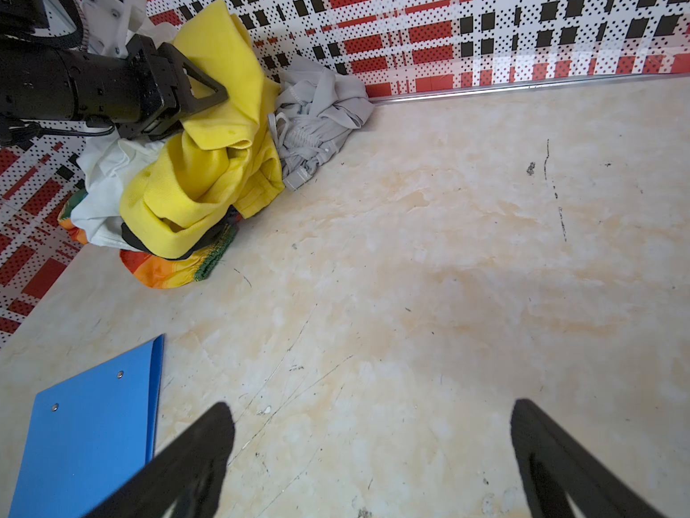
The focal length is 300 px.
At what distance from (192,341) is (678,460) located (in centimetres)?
46.4

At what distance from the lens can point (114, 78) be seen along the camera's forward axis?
300mm

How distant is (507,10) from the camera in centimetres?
38.7

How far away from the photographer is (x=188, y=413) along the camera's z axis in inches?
13.52

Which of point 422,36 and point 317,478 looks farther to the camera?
point 422,36

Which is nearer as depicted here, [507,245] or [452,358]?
[452,358]

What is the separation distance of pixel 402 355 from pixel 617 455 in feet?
0.563

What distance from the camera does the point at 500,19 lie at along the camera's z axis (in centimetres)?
39.9

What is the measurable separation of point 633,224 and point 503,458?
0.792ft

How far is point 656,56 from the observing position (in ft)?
1.162

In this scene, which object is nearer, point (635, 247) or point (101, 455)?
point (635, 247)

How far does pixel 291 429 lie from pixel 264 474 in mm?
40

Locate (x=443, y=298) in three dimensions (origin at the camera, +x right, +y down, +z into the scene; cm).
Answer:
(10.3, 3.8, 30.1)

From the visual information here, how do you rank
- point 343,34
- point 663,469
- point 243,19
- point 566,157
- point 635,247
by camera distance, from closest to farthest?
point 663,469
point 635,247
point 566,157
point 343,34
point 243,19

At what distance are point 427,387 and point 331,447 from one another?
0.326ft

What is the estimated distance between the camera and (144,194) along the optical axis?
34.8 centimetres

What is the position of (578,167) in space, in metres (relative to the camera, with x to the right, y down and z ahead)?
(0.270, -0.098, 0.316)

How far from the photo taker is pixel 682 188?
0.264m

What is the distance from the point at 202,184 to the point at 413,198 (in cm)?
25.3

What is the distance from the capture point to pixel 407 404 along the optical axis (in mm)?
268

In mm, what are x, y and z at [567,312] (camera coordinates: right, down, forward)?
(202, 45, 253)

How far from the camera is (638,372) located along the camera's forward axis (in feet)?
0.705

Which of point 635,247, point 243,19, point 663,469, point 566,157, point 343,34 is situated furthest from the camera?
point 243,19
